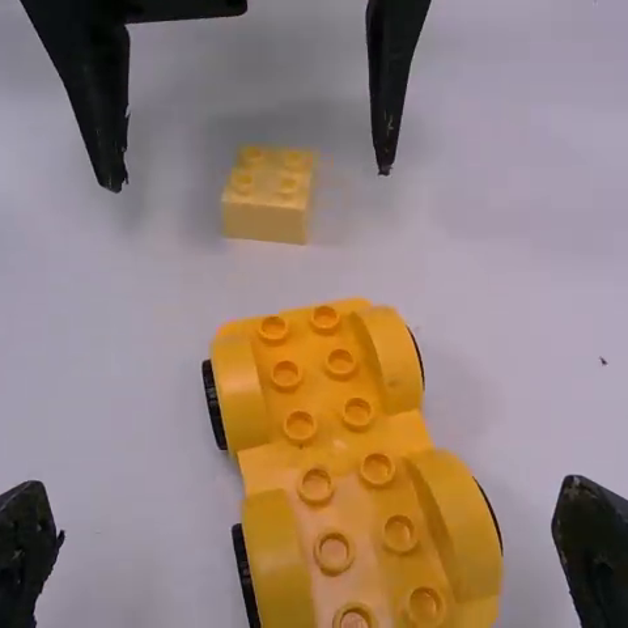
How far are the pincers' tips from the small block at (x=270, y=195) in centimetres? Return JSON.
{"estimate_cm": 12.9}

